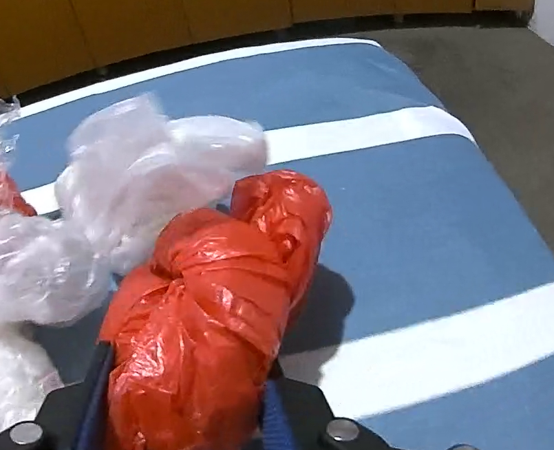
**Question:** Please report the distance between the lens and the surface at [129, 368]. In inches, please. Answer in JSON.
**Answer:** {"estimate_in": 3.4}

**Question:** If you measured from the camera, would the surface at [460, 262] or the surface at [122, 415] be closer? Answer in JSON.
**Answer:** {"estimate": "surface at [122, 415]"}

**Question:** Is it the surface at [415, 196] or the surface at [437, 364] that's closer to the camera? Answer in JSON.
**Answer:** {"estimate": "surface at [437, 364]"}

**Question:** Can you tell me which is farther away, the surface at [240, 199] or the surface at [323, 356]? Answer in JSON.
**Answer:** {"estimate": "surface at [323, 356]"}

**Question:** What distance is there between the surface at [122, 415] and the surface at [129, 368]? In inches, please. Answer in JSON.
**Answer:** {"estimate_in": 0.4}

